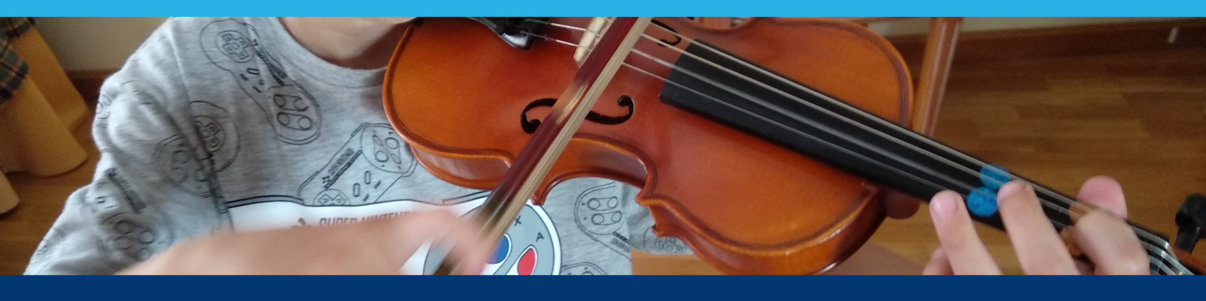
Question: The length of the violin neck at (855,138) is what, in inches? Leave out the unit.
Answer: 11.1

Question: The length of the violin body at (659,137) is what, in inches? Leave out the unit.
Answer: 11.2

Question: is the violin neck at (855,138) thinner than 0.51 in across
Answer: no

